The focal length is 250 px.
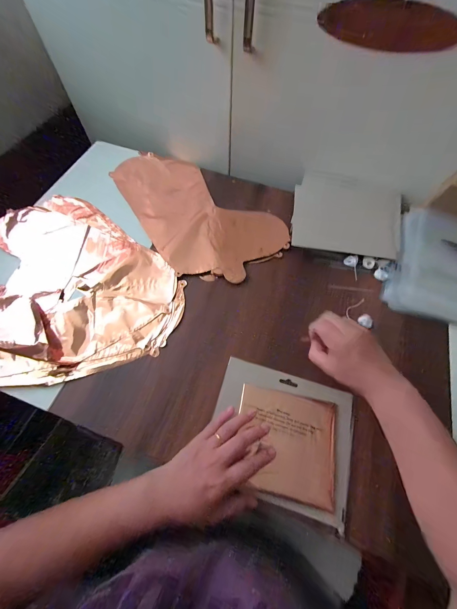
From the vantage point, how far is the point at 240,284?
17.83 inches

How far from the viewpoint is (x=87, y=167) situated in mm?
613

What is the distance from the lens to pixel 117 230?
49.3 cm

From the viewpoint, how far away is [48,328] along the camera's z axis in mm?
390

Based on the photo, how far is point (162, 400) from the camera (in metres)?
0.371

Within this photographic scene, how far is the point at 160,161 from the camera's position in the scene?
60.0 centimetres

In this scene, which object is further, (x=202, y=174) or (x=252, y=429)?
(x=202, y=174)

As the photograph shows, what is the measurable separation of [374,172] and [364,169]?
0.021 meters

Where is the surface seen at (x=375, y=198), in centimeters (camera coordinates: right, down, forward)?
(31.7, -22.9, 53.0)

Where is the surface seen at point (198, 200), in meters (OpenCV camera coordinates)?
(-0.066, -0.233, 0.548)

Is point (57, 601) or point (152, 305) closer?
point (57, 601)

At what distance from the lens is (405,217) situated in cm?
49.3

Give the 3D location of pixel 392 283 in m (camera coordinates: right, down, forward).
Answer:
(0.298, -0.038, 0.446)

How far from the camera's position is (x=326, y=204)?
519 millimetres

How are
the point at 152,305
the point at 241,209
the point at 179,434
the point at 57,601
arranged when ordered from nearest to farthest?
the point at 57,601, the point at 179,434, the point at 152,305, the point at 241,209

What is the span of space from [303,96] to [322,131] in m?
0.071

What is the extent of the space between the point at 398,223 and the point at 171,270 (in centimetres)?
45.5

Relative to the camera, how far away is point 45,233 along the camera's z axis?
1.563 ft

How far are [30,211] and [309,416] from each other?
658 millimetres

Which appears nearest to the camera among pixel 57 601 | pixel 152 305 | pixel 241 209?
pixel 57 601

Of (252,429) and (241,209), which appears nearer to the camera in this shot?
(252,429)

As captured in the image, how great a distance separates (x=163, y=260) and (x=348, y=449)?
0.422 m

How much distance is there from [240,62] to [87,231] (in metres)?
0.417
